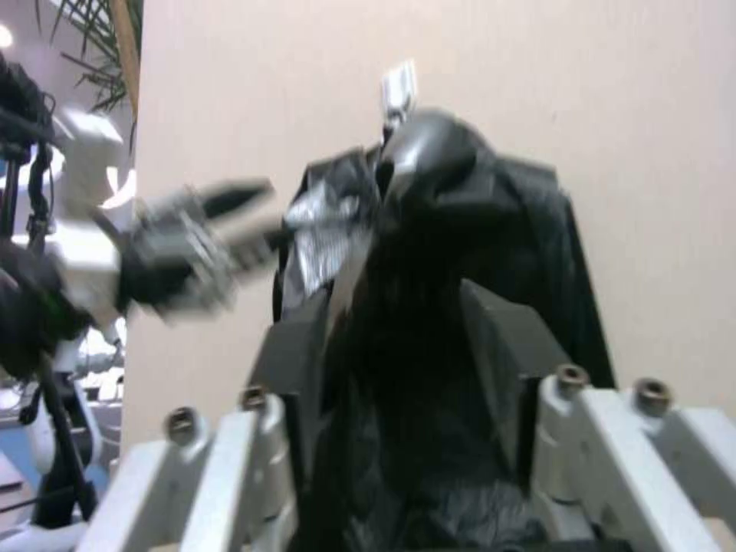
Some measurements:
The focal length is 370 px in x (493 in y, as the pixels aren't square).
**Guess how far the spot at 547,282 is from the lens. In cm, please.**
29.7 centimeters

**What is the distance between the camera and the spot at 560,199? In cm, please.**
31.7 centimeters

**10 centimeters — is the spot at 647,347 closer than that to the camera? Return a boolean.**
false

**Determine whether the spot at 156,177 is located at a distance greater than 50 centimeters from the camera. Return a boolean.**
true

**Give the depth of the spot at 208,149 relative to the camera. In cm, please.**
65.5 centimeters

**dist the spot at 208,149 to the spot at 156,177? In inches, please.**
6.4 inches

